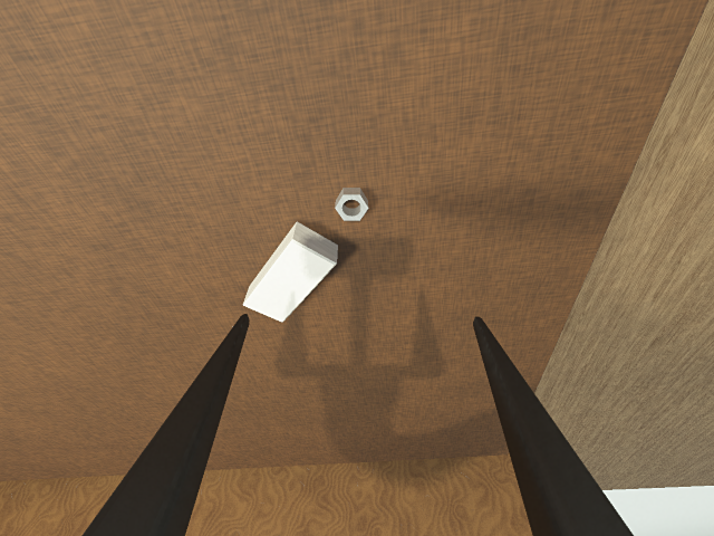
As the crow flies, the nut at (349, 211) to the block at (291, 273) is 2.4 in.
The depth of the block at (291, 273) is 9.3 in.
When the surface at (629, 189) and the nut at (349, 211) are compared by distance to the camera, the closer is the nut at (349, 211).
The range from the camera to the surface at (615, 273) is 60.5 in.
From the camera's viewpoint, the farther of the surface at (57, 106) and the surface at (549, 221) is the surface at (549, 221).
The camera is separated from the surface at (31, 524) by 22.1 in.
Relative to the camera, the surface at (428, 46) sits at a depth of 6.6 in.
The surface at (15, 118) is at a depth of 7.5 in.
